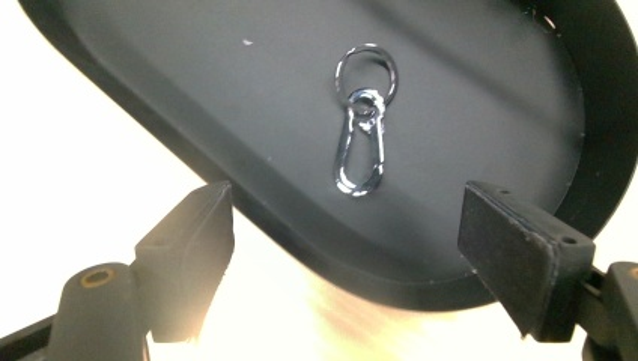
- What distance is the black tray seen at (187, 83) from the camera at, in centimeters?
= 16.4
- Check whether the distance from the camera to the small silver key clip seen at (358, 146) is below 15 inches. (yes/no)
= yes
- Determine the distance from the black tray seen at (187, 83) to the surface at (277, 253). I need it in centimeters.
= 9.7
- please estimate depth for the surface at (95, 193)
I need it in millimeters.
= 171
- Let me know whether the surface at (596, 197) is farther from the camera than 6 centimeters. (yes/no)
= yes
